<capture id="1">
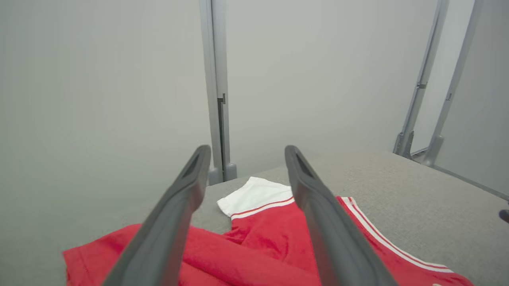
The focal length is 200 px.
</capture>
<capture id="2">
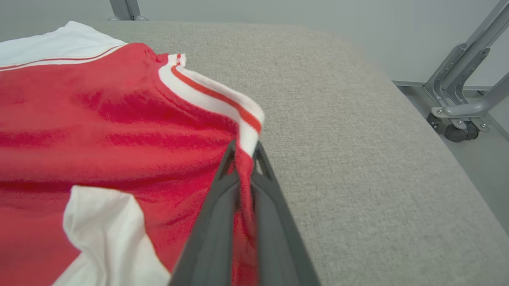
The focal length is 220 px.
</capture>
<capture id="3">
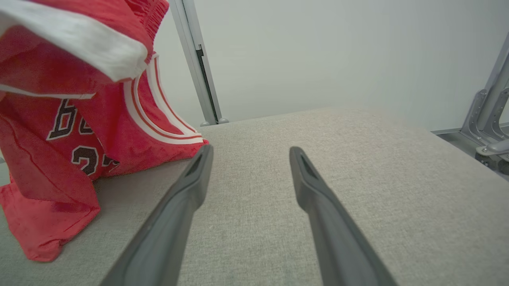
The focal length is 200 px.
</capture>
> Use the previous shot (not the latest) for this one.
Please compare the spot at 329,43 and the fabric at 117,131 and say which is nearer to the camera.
The fabric at 117,131.
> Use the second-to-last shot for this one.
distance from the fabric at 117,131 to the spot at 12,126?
7.7 cm.
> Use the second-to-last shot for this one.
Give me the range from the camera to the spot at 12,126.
15.0 cm.
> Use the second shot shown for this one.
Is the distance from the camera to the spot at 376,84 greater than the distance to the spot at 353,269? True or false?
True.
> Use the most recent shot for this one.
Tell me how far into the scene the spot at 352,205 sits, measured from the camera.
20.3 cm.
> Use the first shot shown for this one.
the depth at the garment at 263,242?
25.0 cm.
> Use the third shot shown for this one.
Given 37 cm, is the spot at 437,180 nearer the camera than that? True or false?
True.
